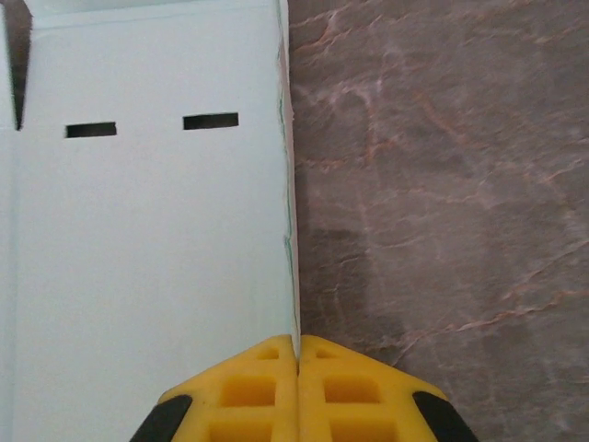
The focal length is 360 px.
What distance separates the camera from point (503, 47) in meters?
0.130

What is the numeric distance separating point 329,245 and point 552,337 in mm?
80

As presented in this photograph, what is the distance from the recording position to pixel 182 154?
5.10 inches

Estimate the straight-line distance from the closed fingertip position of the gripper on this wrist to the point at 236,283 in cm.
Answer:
4.0

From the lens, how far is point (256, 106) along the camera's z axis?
130 millimetres

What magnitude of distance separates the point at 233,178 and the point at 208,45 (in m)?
0.052

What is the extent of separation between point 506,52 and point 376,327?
0.360ft

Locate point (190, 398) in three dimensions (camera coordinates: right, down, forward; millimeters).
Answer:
(-19, 32, 63)

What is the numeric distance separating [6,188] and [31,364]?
0.065 meters

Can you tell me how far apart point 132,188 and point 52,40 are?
68mm

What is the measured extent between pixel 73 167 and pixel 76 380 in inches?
2.99

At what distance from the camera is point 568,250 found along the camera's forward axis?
0.121 meters

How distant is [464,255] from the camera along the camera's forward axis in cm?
12.3

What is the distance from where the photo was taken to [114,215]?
0.423ft

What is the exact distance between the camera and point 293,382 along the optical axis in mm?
68

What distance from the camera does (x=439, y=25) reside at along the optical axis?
133 millimetres

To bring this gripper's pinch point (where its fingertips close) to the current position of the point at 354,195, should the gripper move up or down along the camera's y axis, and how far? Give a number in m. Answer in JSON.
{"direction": "up", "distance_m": 0.043}

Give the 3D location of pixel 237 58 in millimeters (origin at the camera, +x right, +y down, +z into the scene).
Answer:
(-22, -59, 132)

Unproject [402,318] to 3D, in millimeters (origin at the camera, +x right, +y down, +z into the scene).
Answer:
(35, 34, 122)

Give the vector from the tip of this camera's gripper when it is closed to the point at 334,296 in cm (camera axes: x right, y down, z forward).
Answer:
(1.2, -0.8, 3.1)

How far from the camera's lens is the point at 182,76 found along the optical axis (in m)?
0.133

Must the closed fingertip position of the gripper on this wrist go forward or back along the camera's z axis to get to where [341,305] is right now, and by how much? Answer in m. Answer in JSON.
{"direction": "forward", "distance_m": 0.030}
